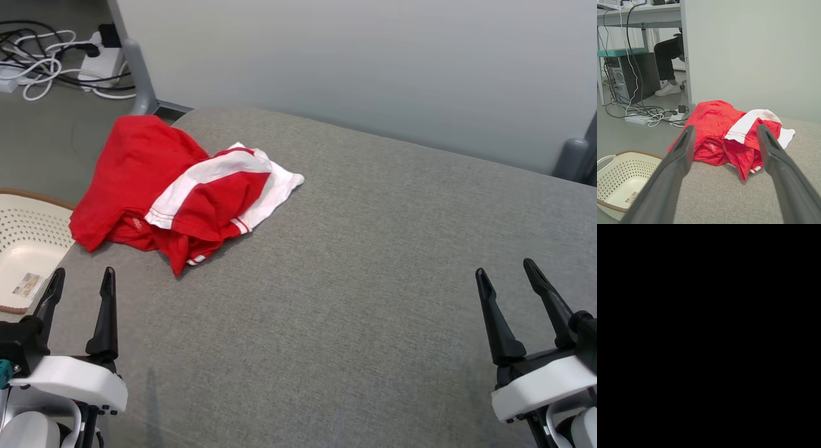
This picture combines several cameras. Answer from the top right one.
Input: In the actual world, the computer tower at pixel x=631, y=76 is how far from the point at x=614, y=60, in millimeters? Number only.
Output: 192
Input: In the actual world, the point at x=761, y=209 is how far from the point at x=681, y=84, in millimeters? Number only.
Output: 2050
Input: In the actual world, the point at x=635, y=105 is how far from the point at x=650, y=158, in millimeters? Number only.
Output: 1121
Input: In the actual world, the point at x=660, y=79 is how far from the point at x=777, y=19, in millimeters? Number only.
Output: 1635
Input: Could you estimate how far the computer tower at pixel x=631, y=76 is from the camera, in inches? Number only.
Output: 63.9
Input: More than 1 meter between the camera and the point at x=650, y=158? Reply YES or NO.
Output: NO
